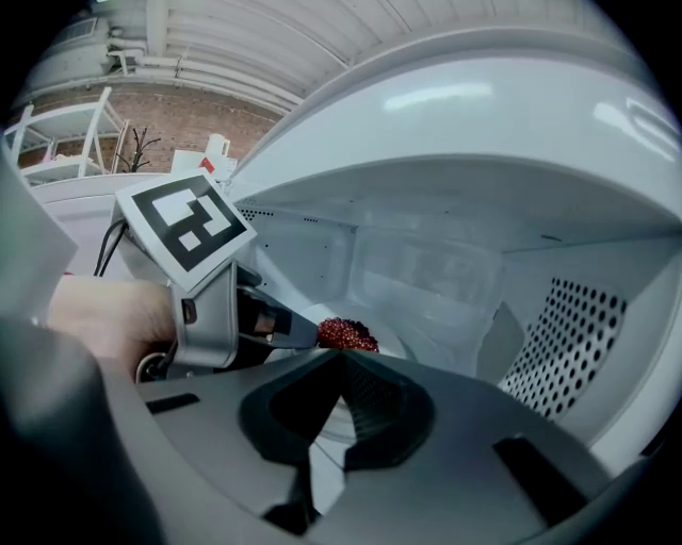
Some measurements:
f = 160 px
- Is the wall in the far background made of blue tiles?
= No, the wall in the background is reddish-brown brick.
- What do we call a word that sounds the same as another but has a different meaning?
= It is called a homophone.
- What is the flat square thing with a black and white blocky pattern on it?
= A fiducial marker tag
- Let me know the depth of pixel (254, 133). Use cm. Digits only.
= 140.3
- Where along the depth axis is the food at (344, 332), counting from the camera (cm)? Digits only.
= 19.3
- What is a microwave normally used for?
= Heating food
